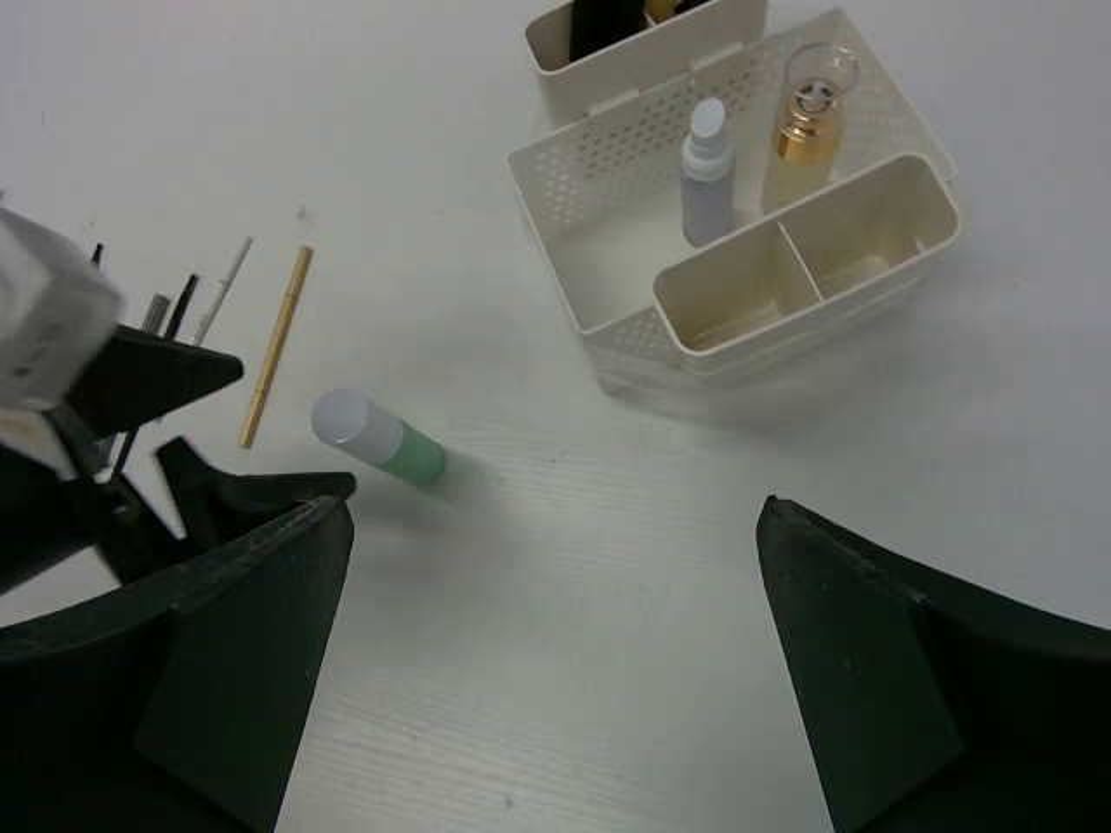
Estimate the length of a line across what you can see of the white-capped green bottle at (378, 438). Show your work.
Actual span ~ 2.9 cm
Opposite edges: (367, 462), (391, 412)
Apparent span = sqrt((391 - 367)**2 + (462 - 412)**2) = 55 px
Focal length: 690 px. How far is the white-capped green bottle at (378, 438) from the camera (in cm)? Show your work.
Depth = focal length * actual span / apparent span = 690 * 2.9 / 55 = 36.4 cm
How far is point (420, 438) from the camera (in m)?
0.399
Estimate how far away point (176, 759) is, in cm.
8.2
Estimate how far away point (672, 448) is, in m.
0.413
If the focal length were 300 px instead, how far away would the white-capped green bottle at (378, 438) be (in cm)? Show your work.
Depth = focal length * actual span / apparent span = 300 * 2.9 / 55 = 15.8 cm
